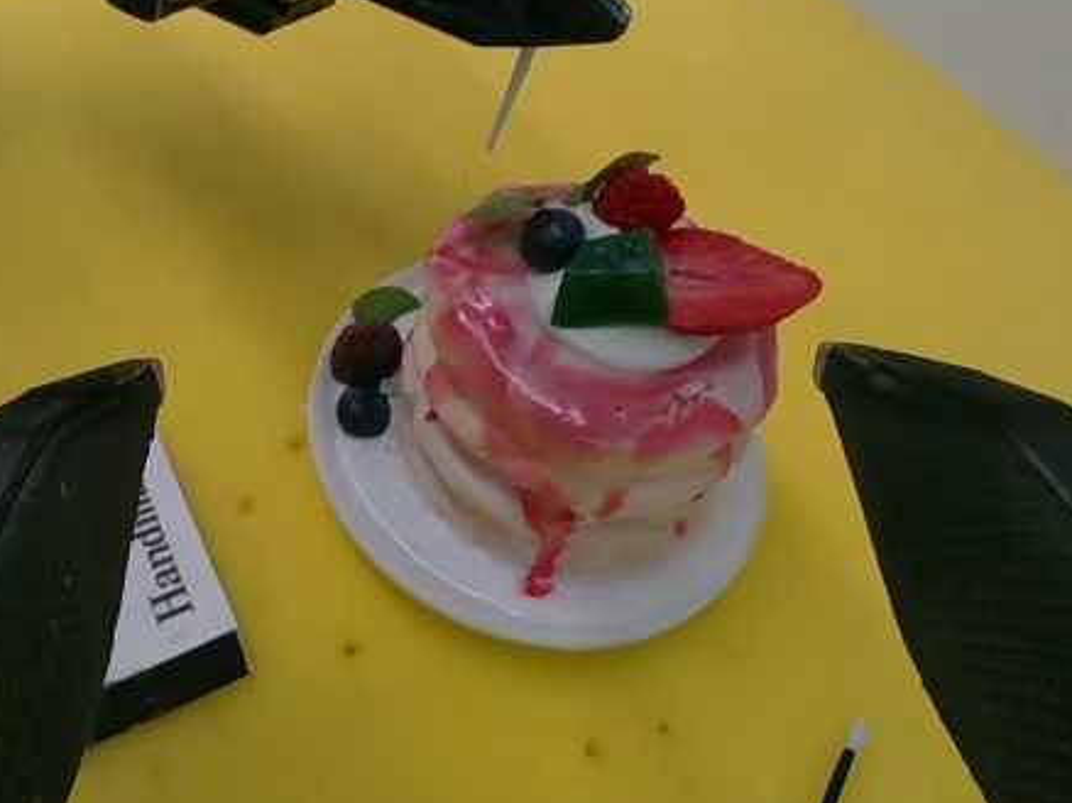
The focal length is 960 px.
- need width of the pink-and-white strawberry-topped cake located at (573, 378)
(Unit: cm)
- 8.5 cm
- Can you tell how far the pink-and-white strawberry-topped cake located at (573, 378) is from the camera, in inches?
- 7.7 in
